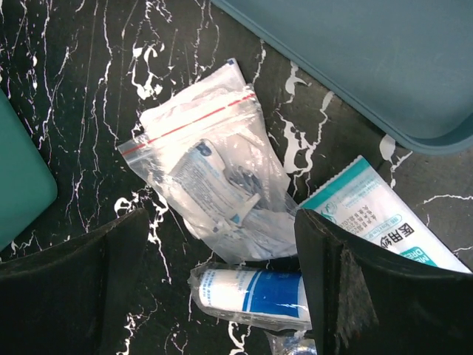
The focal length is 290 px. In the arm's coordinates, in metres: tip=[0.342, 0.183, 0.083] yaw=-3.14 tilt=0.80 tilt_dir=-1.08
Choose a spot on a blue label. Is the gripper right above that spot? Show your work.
Blue label: pixel (273, 291)
Spot straight below the gripper: (238, 202)
Gap right in the image ≈ 0.018 m
Gap up in the image ≈ -0.064 m
Image right, in the arm's axes = (cos(yaw), sin(yaw)) = (cos(-3.14), sin(-3.14)) = (-1.000, -0.002)
Image up, in the arm's axes = (-sin(yaw), cos(yaw)) = (0.002, -1.000)
Move = gap right · image right + gap up · image up = 0.018 · (-1.000, -0.002) + (-0.064) · (0.002, -1.000) = (-0.018, 0.064) m
Goal = tip + move = (0.342, 0.183) + (-0.018, 0.064) = (0.324, 0.247) m
Length of the move = √((-0.018)² + 0.064²) = 0.066 m
Lined up (within 0.02 m)? 0.066 ≥ 0.02, so no
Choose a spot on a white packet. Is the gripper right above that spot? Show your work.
White packet: pixel (357, 200)
Spot straight below the gripper: (238, 202)
Gap right in the image ≈ 0.063 m
Gap up in the image ≈ -0.001 m
Image right, in the arm's axes = (cos(yaw), sin(yaw)) = (cos(-3.14), sin(-3.14)) = (-1.000, -0.002)
Image up, in the arm's axes = (-sin(yaw), cos(yaw)) = (0.002, -1.000)
Move = gap right · image right + gap up · image up = 0.063 · (-1.000, -0.002) + (-0.001) · (0.002, -1.000) = (-0.063, 0.001) m
Goal = tip + move = (0.342, 0.183) + (-0.063, 0.001) = (0.279, 0.184) m
Length of the move = √((-0.063)² + 0.001²) = 0.063 m
Lined up (within 0.02 m)? 0.063 ≥ 0.02, so no
